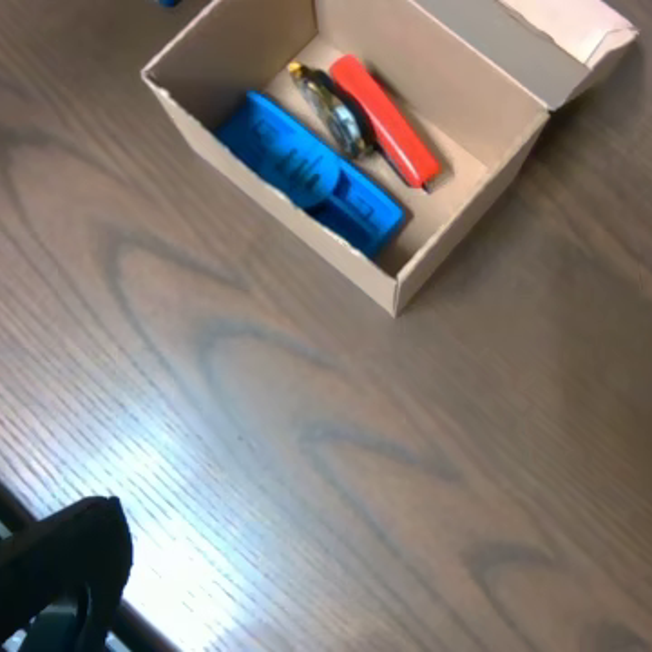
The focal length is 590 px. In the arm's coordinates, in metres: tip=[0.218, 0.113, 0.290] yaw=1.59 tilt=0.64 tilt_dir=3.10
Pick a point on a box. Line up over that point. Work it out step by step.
Box: at (480, 62)
Where the gripper would land: (382, 470)
Error right in the picture ≈ 0.052 m
Error up in the picture ≈ 0.232 m
Picture right, in the arm's axes = (cos(yaw), sin(yaw)) = (cos(1.59), sin(1.59)) = (-0.019, 1.000)
Picture up, in the arm's axes = (-sin(yaw), cos(yaw)) = (-1.000, -0.019)
Move = error right · picture right + error up · picture up = 0.052 · (-0.019, 1.000) + 0.232 · (-1.000, -0.019) = (-0.233, 0.048) m
Target = tip + move = (0.218, 0.113) + (-0.233, 0.048) = (-0.015, 0.161) m
Length of the move = √((-0.233)² + 0.048²) = 0.238 m
Lined up to begin with (within 0.02 m)? 0.238 ≥ 0.02, so no
